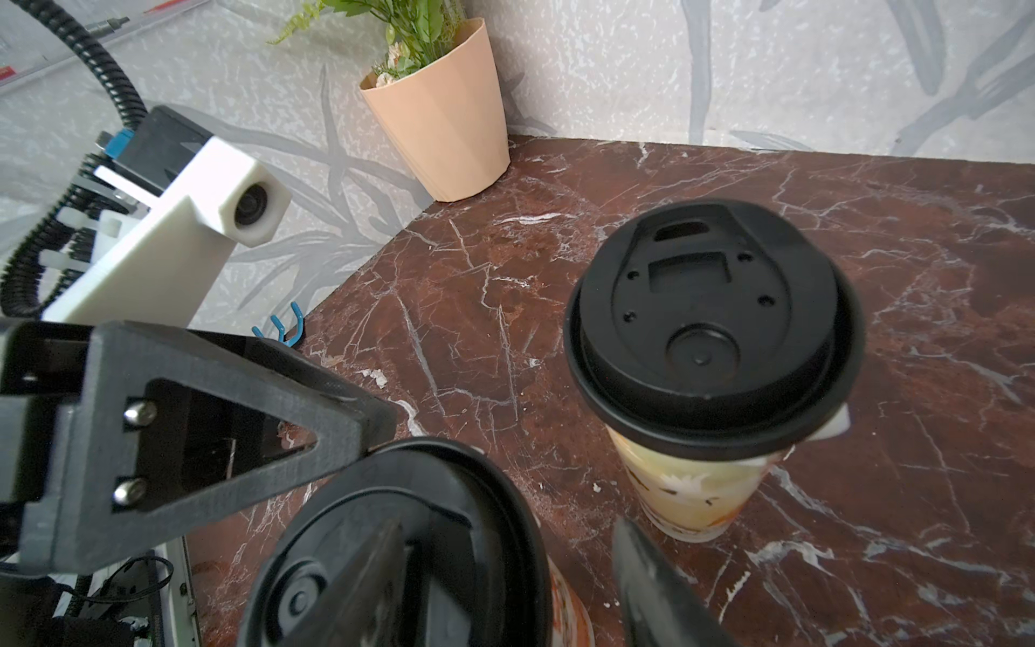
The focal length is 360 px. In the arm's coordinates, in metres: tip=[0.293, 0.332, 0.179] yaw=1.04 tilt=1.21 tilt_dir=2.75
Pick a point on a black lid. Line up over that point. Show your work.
Black lid: at (713, 324)
Spot straight below the gripper: (511, 536)
Gap right in the picture ~ 0.066 m
Gap up in the picture ~ 0.048 m
Picture right, in the arm's axes = (cos(yaw), sin(yaw)) = (cos(1.04), sin(1.04)) = (0.506, 0.862)
Picture up, in the arm's axes = (-sin(yaw), cos(yaw)) = (-0.862, 0.506)
Move = gap right * picture right + gap up * picture up = 0.066 * (0.506, 0.862) + 0.048 * (-0.862, 0.506) = (-0.008, 0.081) m
Target = tip + move = (0.293, 0.332) + (-0.008, 0.081) = (0.285, 0.413) m
Distance to move = sqrt((-0.008)**2 + 0.081**2) = 0.081 m
Lined up to begin with (within 0.02 m)? 0.081 >= 0.02, so no
